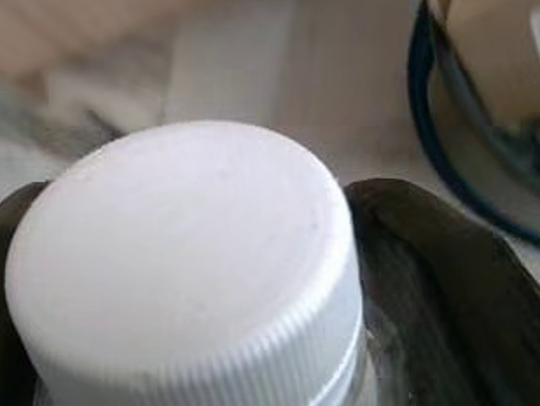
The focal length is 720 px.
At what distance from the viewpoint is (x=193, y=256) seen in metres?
0.064

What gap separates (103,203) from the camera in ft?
0.226

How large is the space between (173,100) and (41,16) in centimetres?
21.4

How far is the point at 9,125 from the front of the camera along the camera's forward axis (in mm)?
793

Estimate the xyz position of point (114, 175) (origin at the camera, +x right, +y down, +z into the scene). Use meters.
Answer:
(-0.016, -0.003, 0.072)

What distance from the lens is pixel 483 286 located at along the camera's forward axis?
6.7 cm

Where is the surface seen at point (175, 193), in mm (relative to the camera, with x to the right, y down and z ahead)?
(-9, -1, 69)

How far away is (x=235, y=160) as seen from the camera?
7.2cm

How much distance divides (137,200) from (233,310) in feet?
0.053

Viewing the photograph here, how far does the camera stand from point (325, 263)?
0.211 feet

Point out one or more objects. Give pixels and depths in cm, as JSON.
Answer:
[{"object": "white ribbed screw cap", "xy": [184, 294], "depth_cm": 6.1}]

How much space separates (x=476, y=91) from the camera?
0.492 meters

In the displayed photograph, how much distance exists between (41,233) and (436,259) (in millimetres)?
37

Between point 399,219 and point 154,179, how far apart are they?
2.5 centimetres

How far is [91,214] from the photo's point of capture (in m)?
0.068
